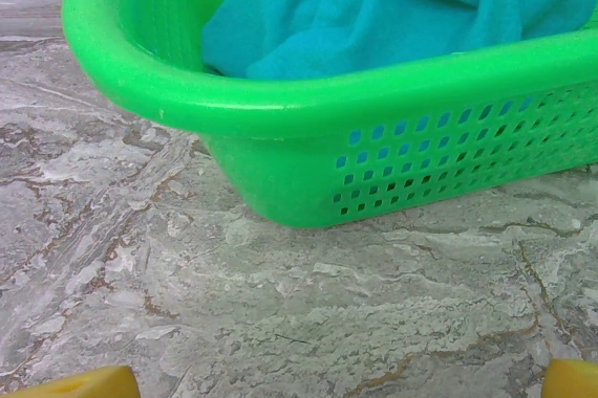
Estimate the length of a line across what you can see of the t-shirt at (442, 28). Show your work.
Real span: about 18.9 cm
Endpoints: (204, 28), (579, 28)
Span in the image = 579 - 204 = 375 px
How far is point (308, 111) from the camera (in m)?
0.091
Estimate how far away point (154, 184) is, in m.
0.204
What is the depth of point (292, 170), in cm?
13.2
